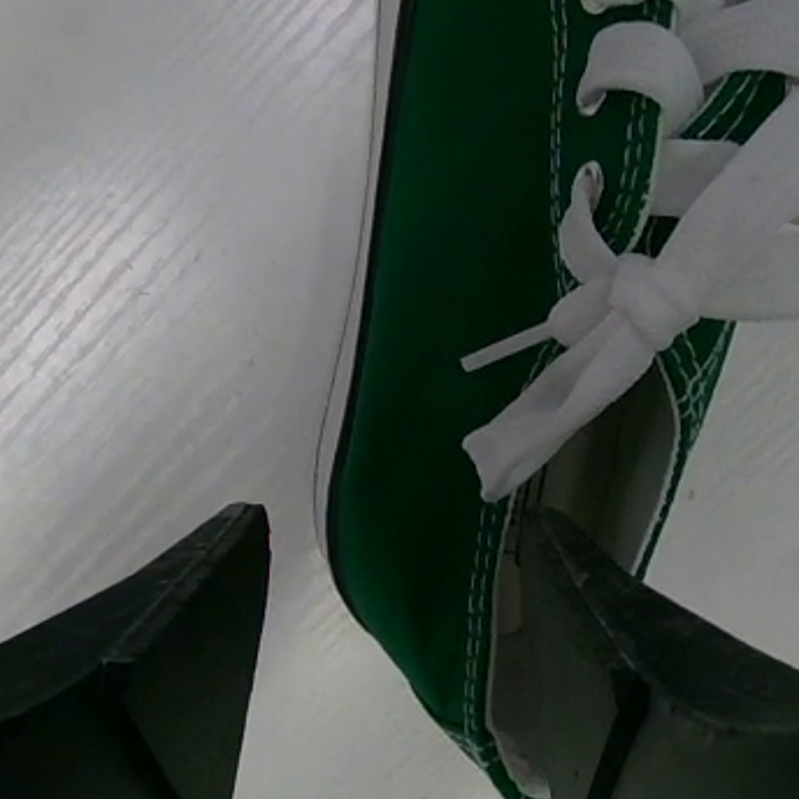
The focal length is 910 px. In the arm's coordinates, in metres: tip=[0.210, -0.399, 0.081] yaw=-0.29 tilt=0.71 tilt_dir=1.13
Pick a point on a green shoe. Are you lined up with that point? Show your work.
Green shoe: pixel (618, 112)
Going straight down, the gripper lands at: (380, 479)
Offset right in the image ≈ 0.034 m
Offset up in the image ≈ 0.062 m
Image right, in the arm's axes = (cos(yaw), sin(yaw)) = (cos(-0.29), sin(-0.29)) = (0.958, -0.286)
Image up, in the arm's axes = (-sin(yaw), cos(yaw)) = (0.286, 0.958)
Move = offset right × image right + offset up × image up = 0.034 × (0.958, -0.286) + 0.062 × (0.286, 0.958) = (0.050, 0.050) m
New position = tip + move = (0.210, -0.399) + (0.050, 0.050) = (0.260, -0.349) m
Length of the move = √(0.050² + 0.050²) = 0.071 m
Lined up (within 0.02 m)? 0.071 ≥ 0.02, so no
